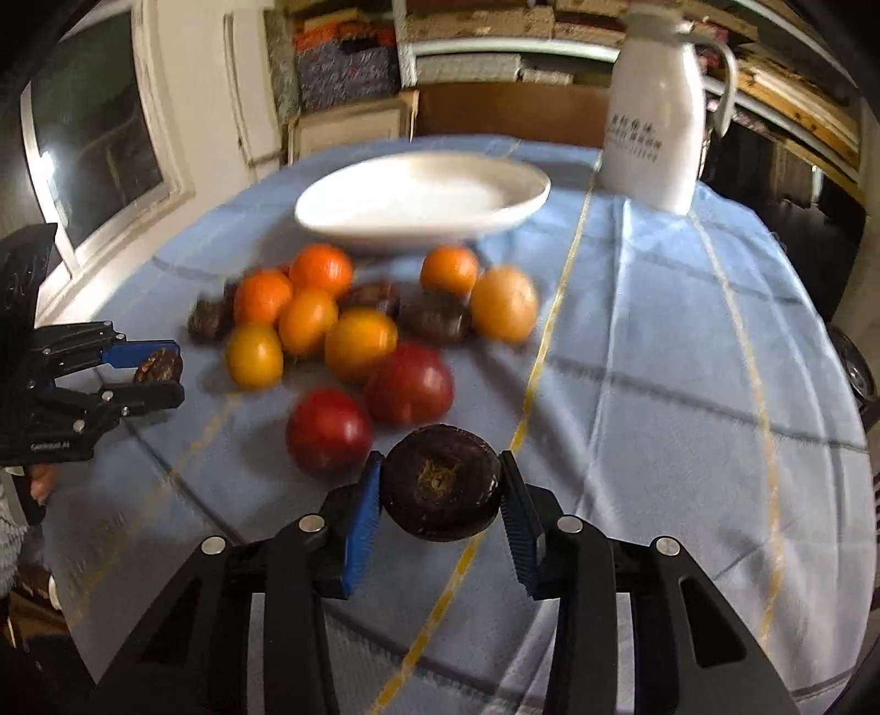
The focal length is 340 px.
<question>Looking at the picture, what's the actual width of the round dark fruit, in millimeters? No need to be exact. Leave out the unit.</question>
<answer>36</answer>
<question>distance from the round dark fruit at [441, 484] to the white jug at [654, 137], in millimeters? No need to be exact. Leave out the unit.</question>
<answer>436</answer>
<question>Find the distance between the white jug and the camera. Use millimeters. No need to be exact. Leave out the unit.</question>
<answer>268</answer>
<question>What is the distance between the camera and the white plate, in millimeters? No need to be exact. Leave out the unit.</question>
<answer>343</answer>
